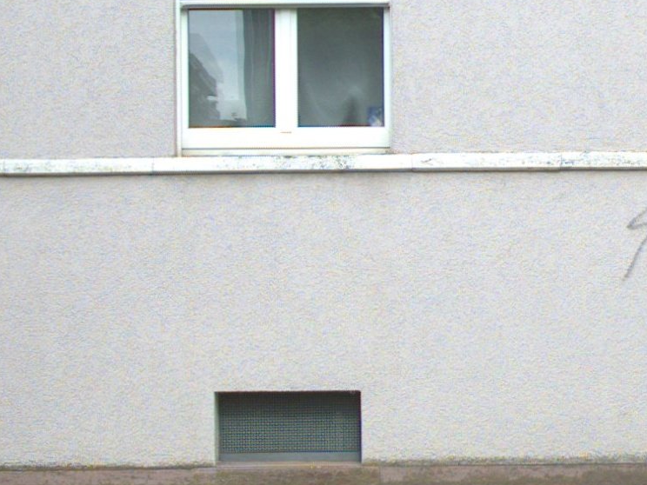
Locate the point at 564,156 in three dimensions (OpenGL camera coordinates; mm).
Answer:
(1315, 462, -16207)

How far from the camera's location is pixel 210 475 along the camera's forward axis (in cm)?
1627

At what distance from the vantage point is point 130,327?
1635 centimetres

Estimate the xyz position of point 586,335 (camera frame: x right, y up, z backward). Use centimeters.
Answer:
(143, -50, -1619)

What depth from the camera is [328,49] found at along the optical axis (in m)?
16.6

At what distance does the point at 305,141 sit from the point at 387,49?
0.69 m

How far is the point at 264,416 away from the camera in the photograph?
54.1 feet

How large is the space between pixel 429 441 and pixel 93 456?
1.83 m

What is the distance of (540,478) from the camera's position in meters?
16.2

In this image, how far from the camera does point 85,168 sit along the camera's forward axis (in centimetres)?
1634

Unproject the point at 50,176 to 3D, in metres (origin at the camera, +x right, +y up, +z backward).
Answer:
(-1.48, 0.36, -16.35)

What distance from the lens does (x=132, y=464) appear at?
16.3 meters

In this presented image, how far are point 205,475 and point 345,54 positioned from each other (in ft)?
8.13

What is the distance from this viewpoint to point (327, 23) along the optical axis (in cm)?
1670

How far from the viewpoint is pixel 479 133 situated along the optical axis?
16.2 meters
